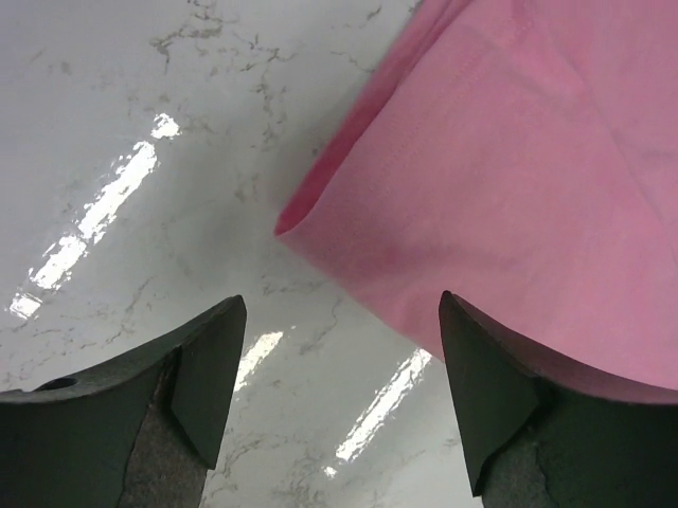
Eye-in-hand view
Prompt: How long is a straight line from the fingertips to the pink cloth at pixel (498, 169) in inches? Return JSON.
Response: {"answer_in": 3.9}

